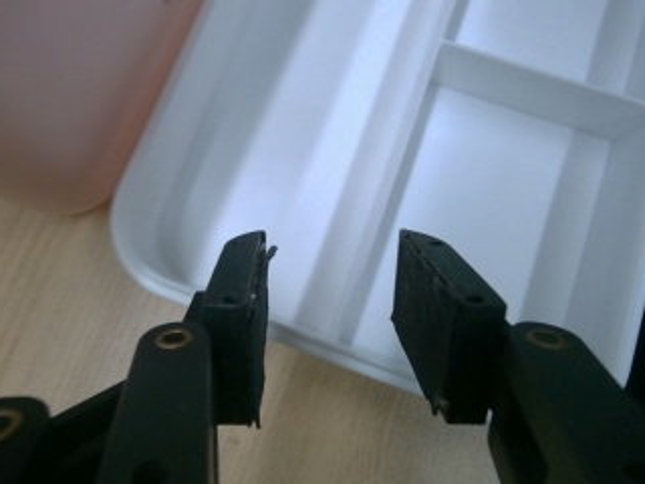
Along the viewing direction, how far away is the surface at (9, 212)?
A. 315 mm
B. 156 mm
B
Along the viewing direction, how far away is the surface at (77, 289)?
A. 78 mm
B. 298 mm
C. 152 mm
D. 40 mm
C
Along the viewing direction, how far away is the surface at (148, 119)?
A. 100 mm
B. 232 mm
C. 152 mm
C
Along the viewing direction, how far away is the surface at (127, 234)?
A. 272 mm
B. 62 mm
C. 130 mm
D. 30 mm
C
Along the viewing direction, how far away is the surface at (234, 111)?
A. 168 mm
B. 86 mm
A
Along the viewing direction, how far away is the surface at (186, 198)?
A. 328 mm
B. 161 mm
B
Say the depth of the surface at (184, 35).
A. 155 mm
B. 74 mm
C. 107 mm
A
